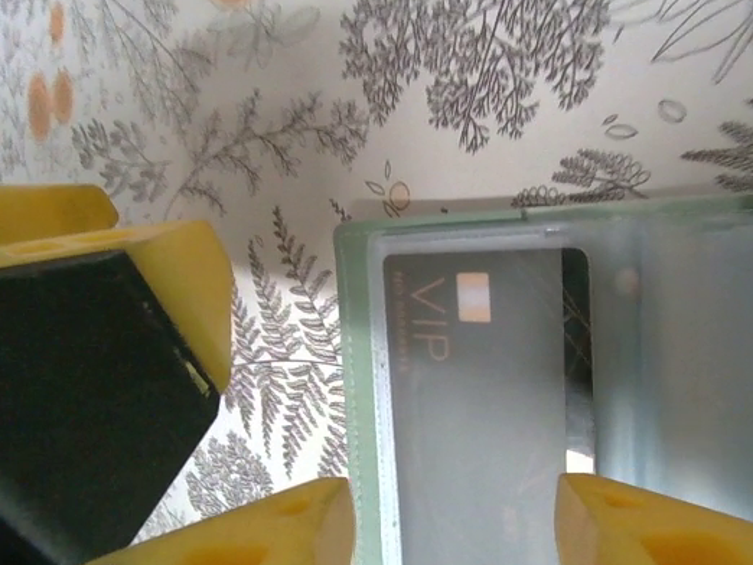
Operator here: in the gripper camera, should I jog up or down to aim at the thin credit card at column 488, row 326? Up
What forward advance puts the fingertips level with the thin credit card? Approximately 39 millimeters
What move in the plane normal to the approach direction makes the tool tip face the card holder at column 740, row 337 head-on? 50 millimeters to the right and 22 millimeters up
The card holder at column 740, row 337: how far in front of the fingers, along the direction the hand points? Approximately 15 millimeters
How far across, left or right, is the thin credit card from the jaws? 8 millimeters to the right
